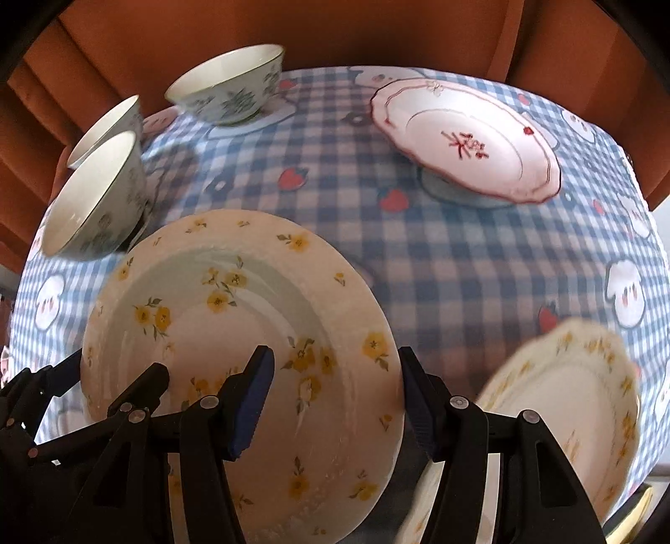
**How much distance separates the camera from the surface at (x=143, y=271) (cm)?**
12.4

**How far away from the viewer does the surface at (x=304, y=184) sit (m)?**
0.181

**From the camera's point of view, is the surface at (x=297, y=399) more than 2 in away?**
Yep

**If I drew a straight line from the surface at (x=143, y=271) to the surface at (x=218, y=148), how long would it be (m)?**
0.153

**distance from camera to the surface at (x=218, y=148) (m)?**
0.209

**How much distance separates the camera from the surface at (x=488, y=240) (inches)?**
6.1

